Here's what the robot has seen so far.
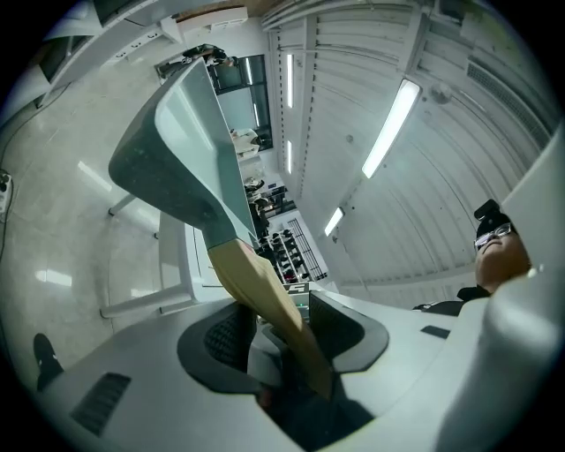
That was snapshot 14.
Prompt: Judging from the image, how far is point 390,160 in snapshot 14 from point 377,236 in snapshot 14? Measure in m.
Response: It's about 1.38 m.

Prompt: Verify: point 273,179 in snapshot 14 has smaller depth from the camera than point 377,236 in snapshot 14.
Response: no

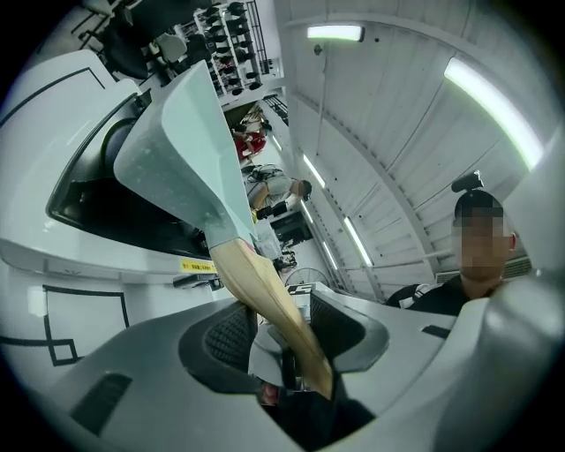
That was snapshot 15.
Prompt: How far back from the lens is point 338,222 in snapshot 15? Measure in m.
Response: I'd estimate 3.88 m.

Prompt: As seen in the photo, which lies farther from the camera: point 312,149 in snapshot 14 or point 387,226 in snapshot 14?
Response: Point 312,149 in snapshot 14 is further away.

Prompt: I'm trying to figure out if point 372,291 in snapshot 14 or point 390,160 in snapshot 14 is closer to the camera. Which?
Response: Point 390,160 in snapshot 14 is nearer.

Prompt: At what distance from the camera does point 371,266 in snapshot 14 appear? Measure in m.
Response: Looks like 2.62 m.

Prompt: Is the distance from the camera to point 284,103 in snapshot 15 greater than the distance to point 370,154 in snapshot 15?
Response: yes

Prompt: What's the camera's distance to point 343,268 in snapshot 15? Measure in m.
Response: Around 4.17 m.

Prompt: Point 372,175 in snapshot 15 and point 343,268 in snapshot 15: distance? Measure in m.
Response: My estimate is 3.19 m.

